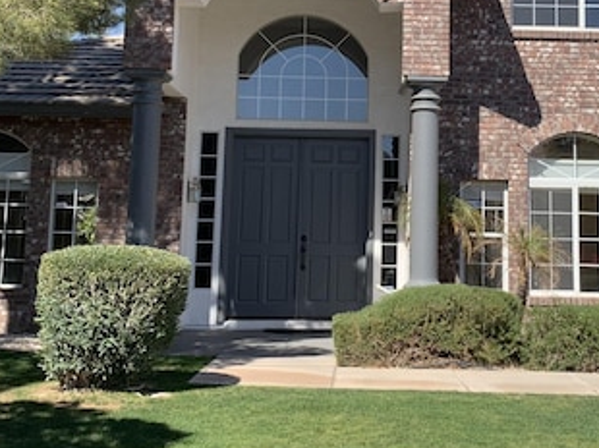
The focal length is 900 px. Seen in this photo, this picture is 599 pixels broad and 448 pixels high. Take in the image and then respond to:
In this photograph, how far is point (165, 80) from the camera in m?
11.5

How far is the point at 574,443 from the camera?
6552mm

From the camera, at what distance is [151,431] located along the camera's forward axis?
6962 millimetres

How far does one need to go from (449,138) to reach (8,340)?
6310mm

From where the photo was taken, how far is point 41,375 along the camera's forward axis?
9.14m

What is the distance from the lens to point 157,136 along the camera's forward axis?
1173cm

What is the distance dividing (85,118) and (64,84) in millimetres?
702

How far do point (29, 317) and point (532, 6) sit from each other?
8.30 metres

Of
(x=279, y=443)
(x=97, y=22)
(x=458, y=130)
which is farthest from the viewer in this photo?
(x=458, y=130)

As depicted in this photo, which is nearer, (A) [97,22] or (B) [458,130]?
(A) [97,22]

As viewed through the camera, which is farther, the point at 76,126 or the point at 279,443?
the point at 76,126

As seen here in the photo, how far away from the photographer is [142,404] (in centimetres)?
784

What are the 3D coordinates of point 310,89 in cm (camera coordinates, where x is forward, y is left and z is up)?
(1379, -16, 205)

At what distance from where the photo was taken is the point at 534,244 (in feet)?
39.1

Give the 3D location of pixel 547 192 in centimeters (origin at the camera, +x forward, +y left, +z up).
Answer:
(1268, -355, 44)

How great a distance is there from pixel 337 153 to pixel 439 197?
2.16m

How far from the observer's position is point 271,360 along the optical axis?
10.4 m

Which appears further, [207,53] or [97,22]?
[207,53]

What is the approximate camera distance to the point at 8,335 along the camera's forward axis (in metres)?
13.0

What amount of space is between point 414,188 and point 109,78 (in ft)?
17.0

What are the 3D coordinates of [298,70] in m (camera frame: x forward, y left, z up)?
(13.82, 0.02, 2.36)

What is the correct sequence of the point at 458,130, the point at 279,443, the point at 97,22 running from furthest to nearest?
the point at 458,130 → the point at 97,22 → the point at 279,443

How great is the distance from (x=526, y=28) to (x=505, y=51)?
0.49 metres
